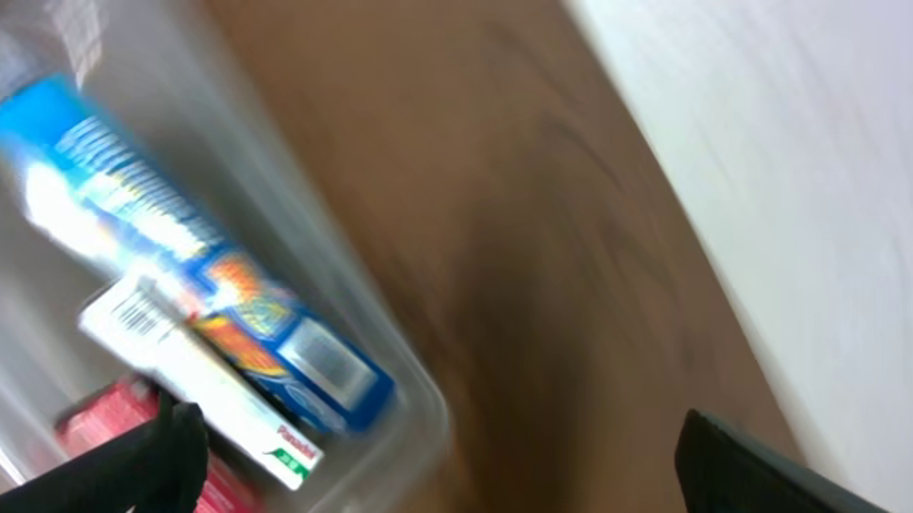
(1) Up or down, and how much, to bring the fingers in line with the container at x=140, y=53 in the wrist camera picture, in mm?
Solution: up: 68
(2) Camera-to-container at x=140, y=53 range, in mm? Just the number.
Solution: 287
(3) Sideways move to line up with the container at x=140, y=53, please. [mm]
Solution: left: 181
